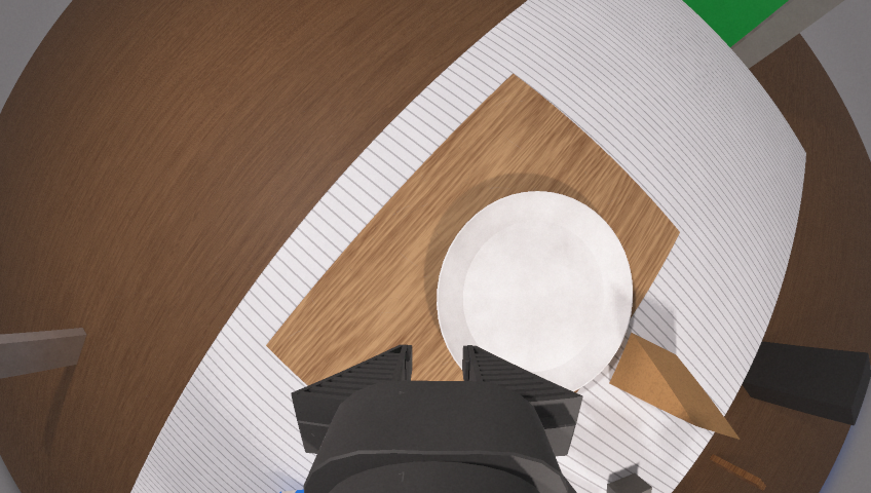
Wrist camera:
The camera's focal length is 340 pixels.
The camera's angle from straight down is 6°.
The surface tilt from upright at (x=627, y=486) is 0°.
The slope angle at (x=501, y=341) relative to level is 0°.
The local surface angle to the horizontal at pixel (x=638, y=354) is 90°.
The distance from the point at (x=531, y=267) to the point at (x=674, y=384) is 205 mm.
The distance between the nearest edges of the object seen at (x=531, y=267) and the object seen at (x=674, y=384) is 28 mm.
